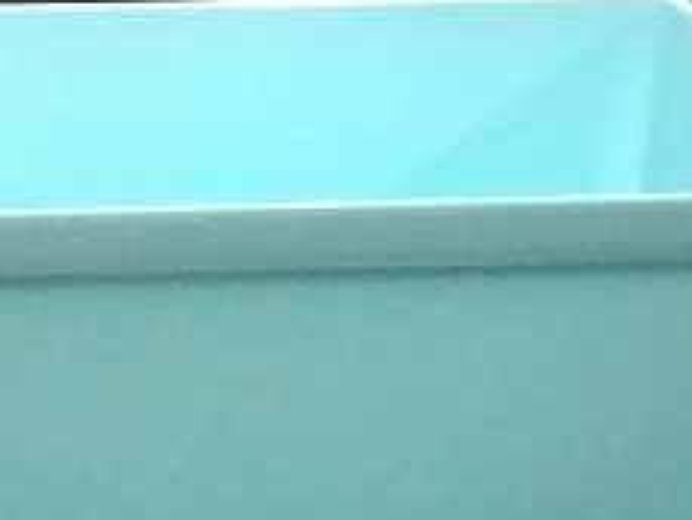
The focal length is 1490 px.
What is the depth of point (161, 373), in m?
0.302
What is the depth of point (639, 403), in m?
0.301
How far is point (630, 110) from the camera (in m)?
0.506
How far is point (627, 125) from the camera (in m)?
0.507
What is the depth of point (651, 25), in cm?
49.6
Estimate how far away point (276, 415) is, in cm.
30.5
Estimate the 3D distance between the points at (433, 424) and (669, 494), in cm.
5.2
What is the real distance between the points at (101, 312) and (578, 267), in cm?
9.4
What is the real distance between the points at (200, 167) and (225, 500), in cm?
22.7
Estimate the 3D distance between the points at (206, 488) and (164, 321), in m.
0.039
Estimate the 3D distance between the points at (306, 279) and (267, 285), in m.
0.008
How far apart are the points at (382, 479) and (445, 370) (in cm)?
2.7
